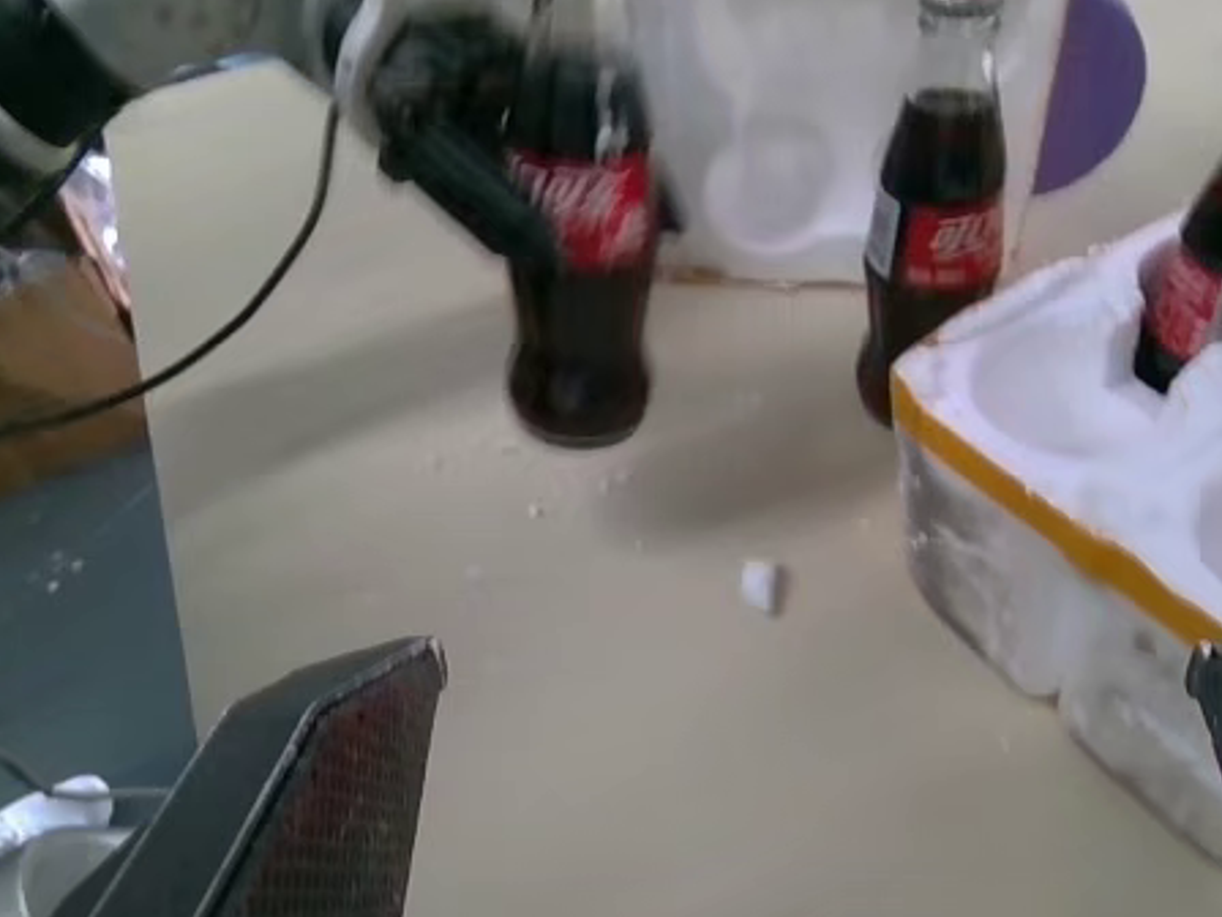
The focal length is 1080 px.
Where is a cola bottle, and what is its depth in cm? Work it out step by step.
Pixel: (934, 249)
Edge pixels: (880, 193), (1003, 202)
Size in pixels = √((1003 - 880)² + (202 - 193)²) = 123 px
True size ≈ 4.6 cm
Depth = focal length × true size / size in pixels = 1080 × 4.6 / 123 = 40.4 cm
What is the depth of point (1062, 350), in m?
0.361
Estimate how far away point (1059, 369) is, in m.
0.361
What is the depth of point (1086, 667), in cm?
32.6
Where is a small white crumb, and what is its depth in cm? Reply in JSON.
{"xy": [765, 579], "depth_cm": 42.9}
